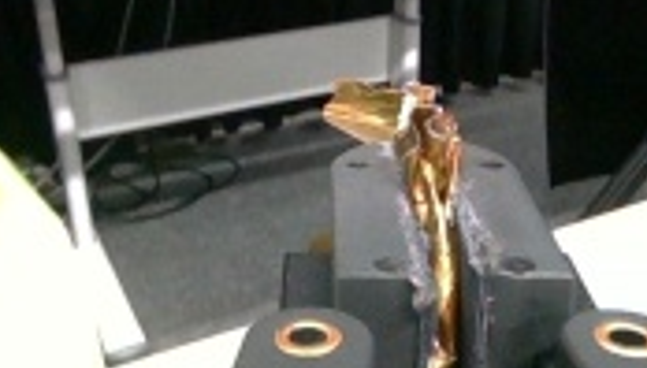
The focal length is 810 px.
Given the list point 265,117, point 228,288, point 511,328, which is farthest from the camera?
point 265,117

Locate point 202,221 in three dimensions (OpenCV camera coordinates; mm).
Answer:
(-263, 80, 1778)

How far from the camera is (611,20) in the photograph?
4.555 feet

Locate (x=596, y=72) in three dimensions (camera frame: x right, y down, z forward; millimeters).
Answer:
(493, -201, 1434)

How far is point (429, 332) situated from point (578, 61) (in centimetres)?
143.3

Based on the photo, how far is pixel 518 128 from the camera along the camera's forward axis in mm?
2141

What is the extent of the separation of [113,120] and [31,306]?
61.06 inches

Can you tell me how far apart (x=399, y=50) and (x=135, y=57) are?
56.2 cm

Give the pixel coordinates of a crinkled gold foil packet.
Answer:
(422, 176)

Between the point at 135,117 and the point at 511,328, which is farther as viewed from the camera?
the point at 135,117

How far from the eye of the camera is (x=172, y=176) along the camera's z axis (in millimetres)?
1924

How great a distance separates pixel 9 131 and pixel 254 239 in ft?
2.116

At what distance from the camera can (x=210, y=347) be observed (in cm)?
40.3

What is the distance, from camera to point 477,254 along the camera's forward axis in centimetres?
8.4

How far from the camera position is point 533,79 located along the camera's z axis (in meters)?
2.407

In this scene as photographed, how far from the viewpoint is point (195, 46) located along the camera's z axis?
1.648 m

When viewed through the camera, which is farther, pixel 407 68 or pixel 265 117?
pixel 265 117

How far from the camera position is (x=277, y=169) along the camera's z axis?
1.974 m
